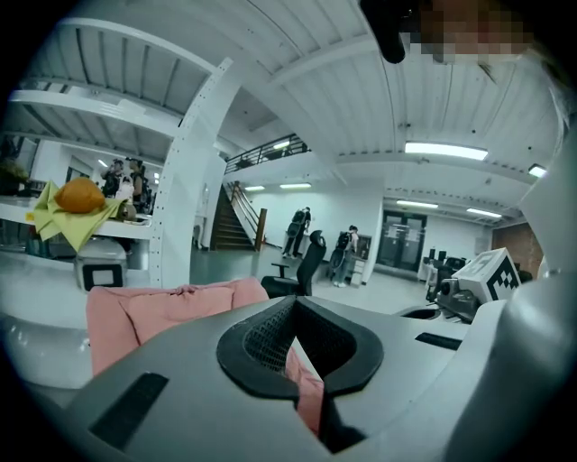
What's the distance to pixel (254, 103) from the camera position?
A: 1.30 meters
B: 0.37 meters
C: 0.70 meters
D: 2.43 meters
D

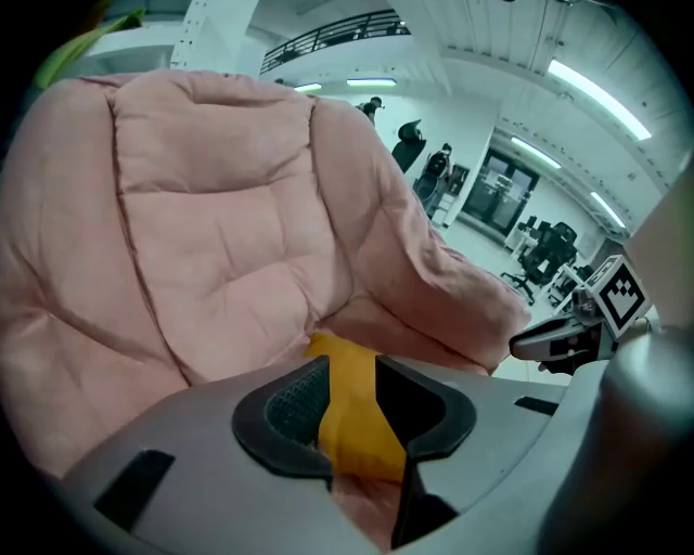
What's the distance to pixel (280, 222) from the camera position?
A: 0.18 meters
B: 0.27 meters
B

